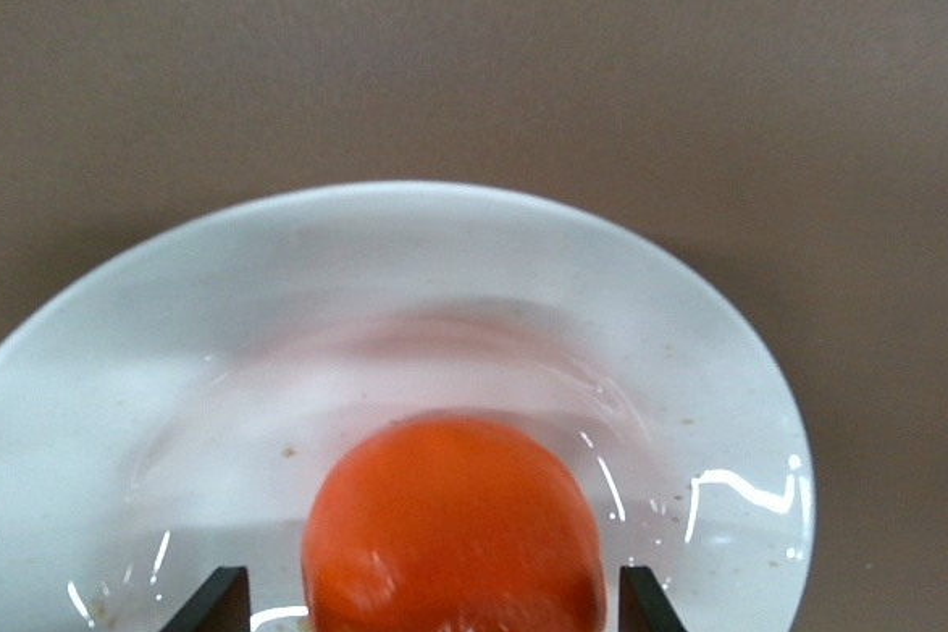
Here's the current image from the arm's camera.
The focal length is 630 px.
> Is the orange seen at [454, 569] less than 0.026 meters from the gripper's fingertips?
no
